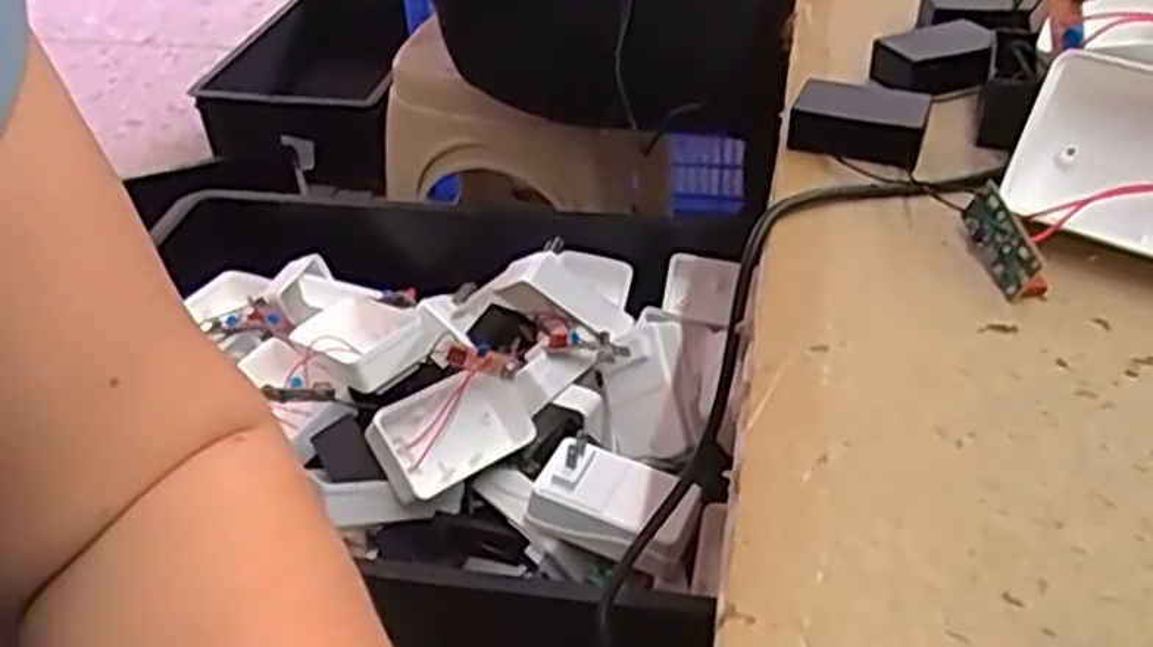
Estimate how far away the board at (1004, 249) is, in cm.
34.1
